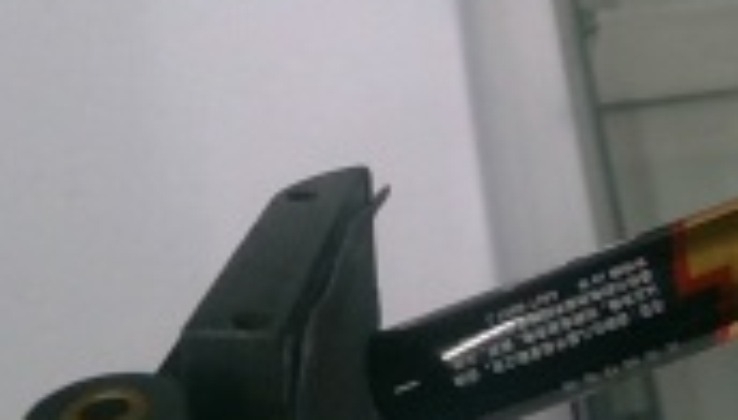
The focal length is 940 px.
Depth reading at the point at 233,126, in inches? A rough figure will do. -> approx. 8 inches
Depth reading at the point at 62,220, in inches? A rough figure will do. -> approx. 8 inches
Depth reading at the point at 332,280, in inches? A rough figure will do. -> approx. 3 inches
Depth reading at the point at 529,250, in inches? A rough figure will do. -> approx. 8 inches
